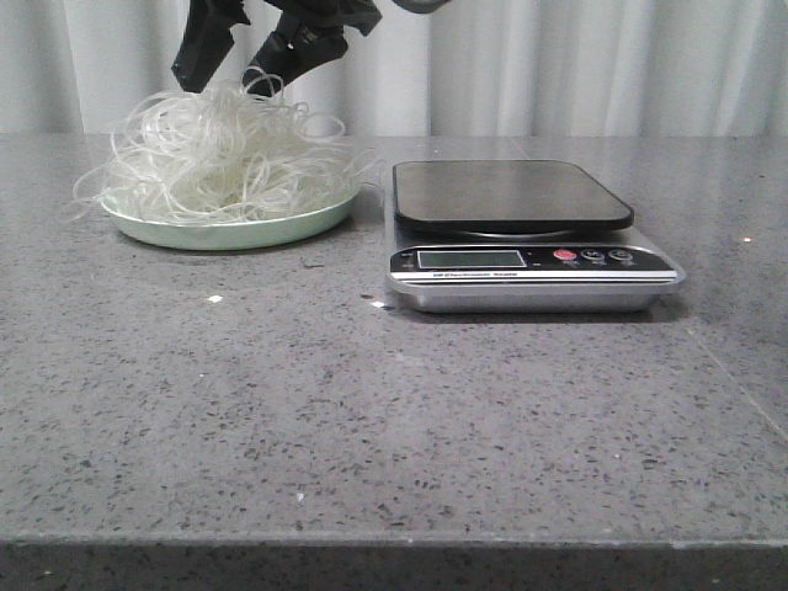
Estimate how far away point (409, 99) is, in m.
0.744
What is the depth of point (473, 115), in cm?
82.0
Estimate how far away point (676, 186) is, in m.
0.853
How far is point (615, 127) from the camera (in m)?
0.759
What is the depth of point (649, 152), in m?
0.830
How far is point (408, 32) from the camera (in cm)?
71.8
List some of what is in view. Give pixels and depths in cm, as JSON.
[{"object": "white translucent vermicelli bundle", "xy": [217, 153], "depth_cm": 77.3}, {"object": "white pleated curtain", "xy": [69, 68], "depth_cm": 82.7}, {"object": "black silver kitchen scale", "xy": [543, 237], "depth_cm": 34.2}]
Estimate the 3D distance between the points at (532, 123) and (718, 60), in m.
0.245
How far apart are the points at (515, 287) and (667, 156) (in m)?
0.665
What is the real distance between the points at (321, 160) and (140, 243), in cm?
12.9
